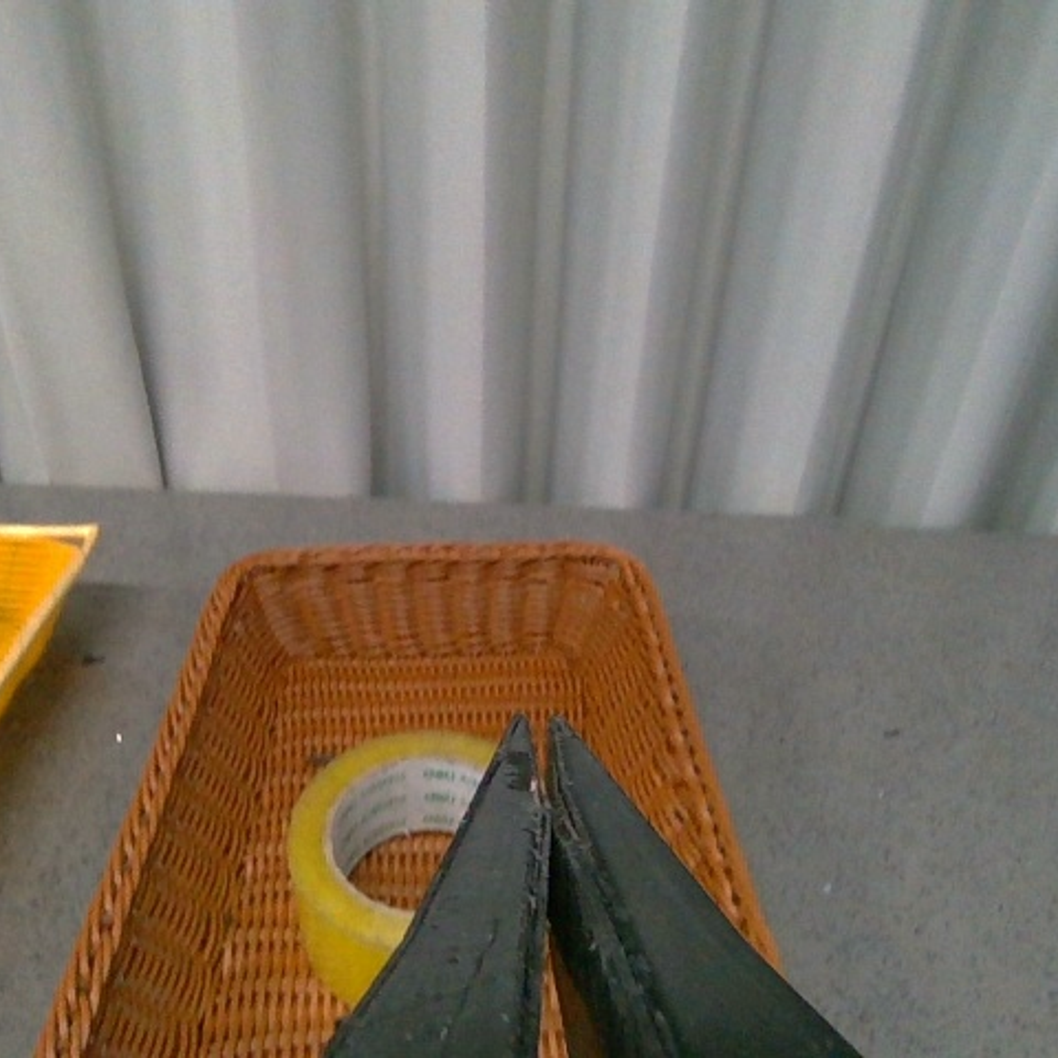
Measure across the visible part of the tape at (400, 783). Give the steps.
True span ~ 10.0 cm
Edge pixels: (308, 951), (418, 732)
Span in pixels = sqrt((418 - 308)**2 + (951 - 732)**2) = 245 px
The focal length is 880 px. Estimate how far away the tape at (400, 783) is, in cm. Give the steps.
Distance from the camera = focal length * true span / span in pixels = 880 * 10.0 / 245 = 35.9 cm
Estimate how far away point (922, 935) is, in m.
0.38
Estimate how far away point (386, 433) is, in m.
0.70
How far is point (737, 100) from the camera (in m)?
0.57
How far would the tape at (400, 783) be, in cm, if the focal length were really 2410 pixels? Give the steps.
Distance from the camera = focal length * true span / span in pixels = 2410 * 10.0 / 245 = 98.4 cm
